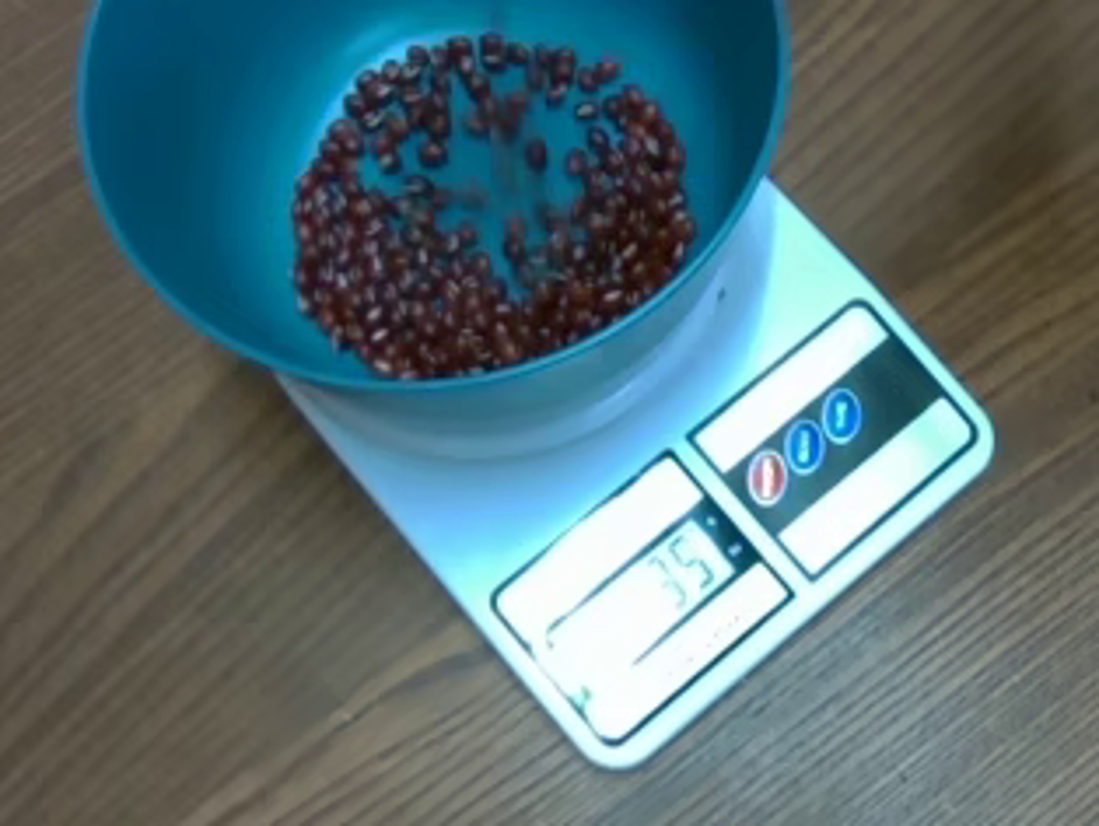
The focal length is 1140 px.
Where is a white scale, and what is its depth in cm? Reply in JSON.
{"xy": [638, 526], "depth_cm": 32.5}
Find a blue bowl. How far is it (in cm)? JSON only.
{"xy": [236, 36], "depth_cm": 30.6}
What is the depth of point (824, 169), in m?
0.374
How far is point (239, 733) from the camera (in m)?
0.335
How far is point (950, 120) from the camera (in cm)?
37.7
